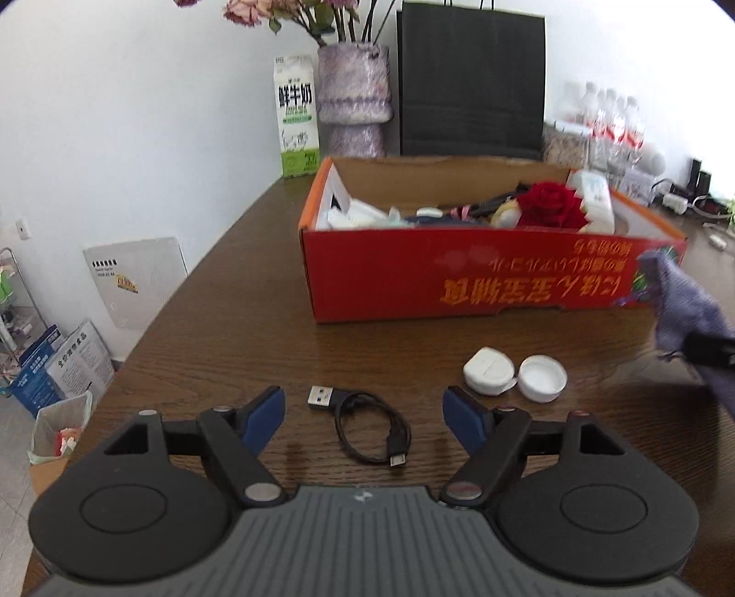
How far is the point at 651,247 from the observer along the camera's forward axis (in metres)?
0.201

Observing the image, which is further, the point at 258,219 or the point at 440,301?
the point at 258,219

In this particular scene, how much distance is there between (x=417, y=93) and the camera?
49.5 cm

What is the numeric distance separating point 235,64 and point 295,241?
517 mm

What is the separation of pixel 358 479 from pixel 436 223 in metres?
0.200

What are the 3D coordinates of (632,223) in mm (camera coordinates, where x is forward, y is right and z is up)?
(274, 283, 88)

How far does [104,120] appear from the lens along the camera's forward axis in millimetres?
602

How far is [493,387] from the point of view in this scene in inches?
7.00

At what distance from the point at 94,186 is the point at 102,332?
0.619 metres

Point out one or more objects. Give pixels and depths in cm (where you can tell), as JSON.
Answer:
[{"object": "red cardboard box", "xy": [460, 280], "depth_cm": 21.8}, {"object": "lilac woven cloth pouch", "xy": [680, 303]}, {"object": "coiled black USB cable", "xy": [368, 427]}]

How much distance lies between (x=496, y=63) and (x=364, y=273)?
510 millimetres

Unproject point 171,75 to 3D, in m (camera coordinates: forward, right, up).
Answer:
(0.554, -0.440, 0.525)

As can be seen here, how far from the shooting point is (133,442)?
0.075m

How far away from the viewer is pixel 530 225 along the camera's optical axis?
23.8 cm

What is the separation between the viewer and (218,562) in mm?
38

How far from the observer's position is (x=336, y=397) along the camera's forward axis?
0.610 ft

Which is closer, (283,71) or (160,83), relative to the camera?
(283,71)

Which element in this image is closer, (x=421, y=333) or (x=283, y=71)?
(x=421, y=333)
